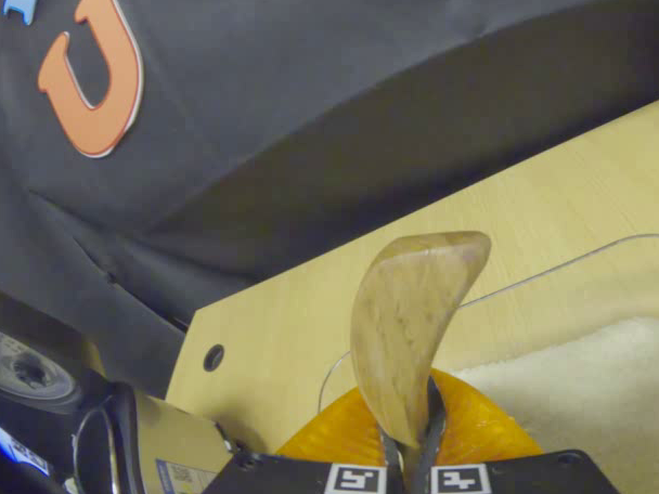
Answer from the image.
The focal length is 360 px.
> Given the spot at [225, 314] and the spot at [327, 416], return the one farther from the camera.
A. the spot at [225, 314] B. the spot at [327, 416]
A.
> What's the depth to the spot at [489, 464]?
A. 19 mm B. 35 mm C. 65 mm
C.
> Tell me the distance between the camera and the spot at [417, 48].
A. 151 mm B. 1127 mm C. 295 mm D. 577 mm
C.
> Would the spot at [199, 166] be more than 300 mm from the camera in this shot?
A. No B. Yes
B.
> What is the distance between the camera and the spot at [506, 441]?
A. 331 mm B. 162 mm C. 79 mm D. 677 mm
C.
> Q: distance between the spot at [489, 321] and the spot at [199, 166]?
A. 264 mm B. 159 mm C. 439 mm D. 96 mm
C.
> distance camera the spot at [489, 321]
A. 552 mm B. 264 mm C. 1153 mm D. 2408 mm
B.
